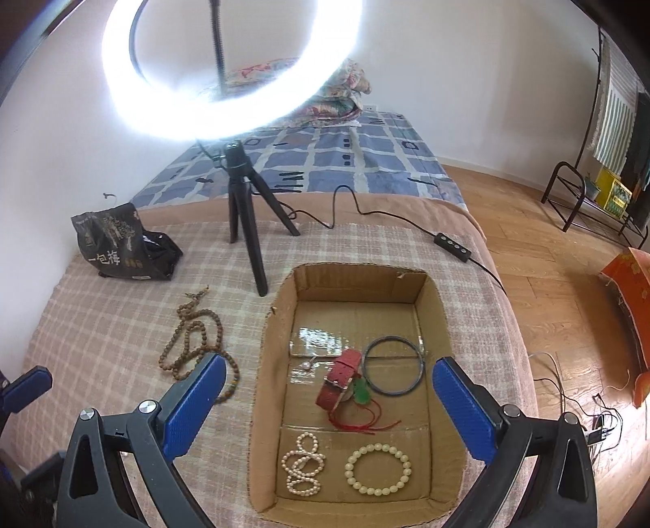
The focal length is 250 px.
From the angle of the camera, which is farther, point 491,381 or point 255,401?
point 491,381

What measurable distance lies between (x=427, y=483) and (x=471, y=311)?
230 mm

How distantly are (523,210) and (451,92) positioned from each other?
0.82 metres

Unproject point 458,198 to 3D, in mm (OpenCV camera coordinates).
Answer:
(321, -206, 526)

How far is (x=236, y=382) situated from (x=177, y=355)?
0.315 ft

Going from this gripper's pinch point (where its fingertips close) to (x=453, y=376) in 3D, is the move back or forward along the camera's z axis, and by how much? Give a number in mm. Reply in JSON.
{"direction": "back", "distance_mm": 41}

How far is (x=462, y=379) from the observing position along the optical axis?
83 mm

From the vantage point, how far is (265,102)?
0.631 ft

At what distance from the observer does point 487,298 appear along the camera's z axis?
317 millimetres

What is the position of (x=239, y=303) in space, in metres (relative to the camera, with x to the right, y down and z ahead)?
(-0.119, 0.029, 0.327)

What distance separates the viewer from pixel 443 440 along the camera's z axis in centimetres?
18.2

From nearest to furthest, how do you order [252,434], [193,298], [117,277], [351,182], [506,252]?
[252,434], [193,298], [117,277], [351,182], [506,252]

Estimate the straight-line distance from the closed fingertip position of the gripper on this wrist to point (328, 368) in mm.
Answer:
144

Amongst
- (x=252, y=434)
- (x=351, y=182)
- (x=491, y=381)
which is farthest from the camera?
(x=351, y=182)

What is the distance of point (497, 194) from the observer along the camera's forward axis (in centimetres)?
118.8

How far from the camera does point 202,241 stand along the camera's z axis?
41.3cm

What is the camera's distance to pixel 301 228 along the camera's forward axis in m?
0.43

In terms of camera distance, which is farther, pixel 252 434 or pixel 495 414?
pixel 252 434

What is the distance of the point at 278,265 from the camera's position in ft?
1.22

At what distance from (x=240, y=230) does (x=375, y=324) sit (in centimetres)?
29.3

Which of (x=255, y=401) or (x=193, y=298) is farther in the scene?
(x=193, y=298)

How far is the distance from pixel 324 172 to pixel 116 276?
21.36 inches

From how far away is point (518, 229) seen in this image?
3.181 feet

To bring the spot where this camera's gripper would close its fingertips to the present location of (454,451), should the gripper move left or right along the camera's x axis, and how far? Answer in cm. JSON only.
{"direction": "right", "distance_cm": 11.0}

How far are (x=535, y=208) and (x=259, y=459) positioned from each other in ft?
5.89

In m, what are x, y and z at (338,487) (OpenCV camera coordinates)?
(0.011, 0.194, 0.177)

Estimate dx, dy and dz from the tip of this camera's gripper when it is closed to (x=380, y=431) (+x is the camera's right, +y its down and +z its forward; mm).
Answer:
(52, 112, 84)
